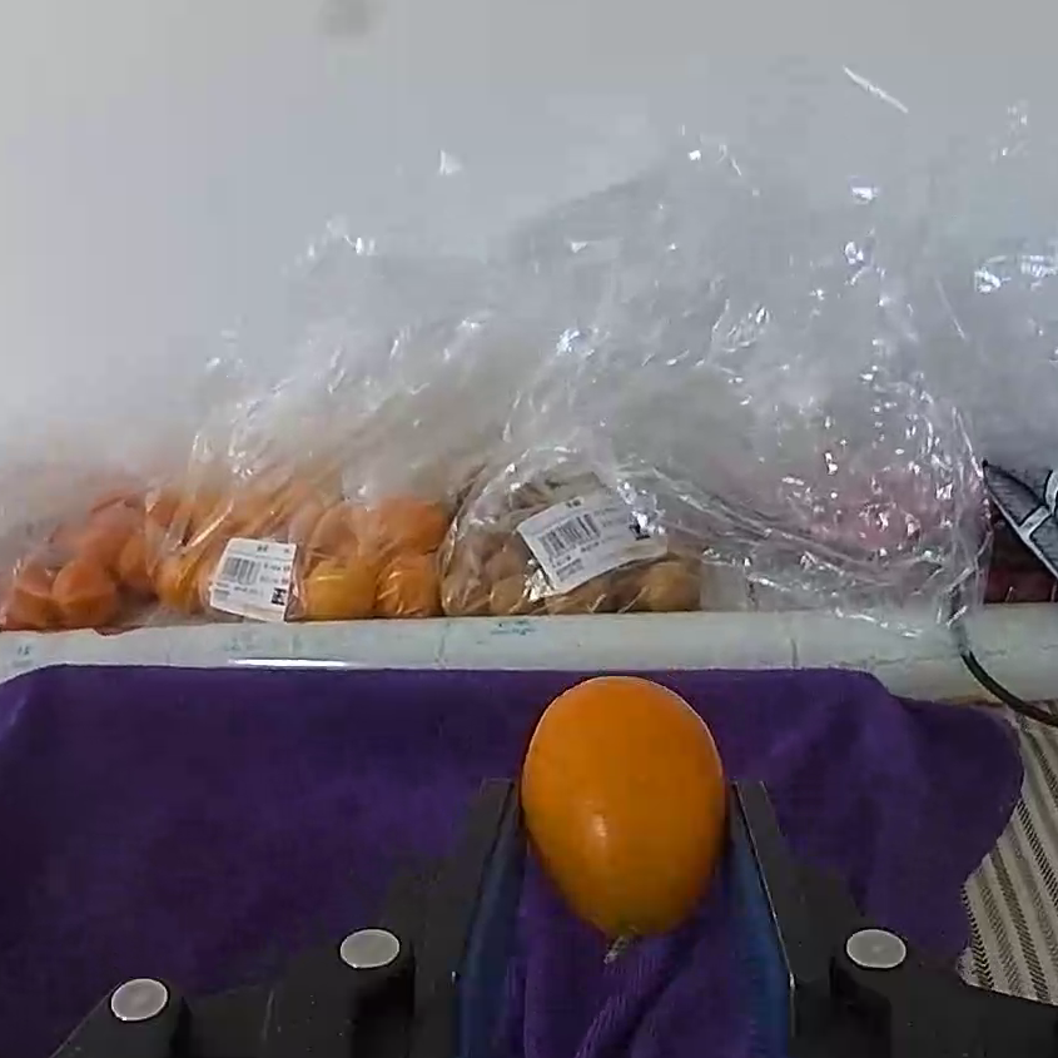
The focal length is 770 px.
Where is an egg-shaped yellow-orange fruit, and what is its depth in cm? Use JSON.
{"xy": [624, 780], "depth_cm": 10.5}
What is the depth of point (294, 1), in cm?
26.9
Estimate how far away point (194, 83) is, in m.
0.287
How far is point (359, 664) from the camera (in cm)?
25.7
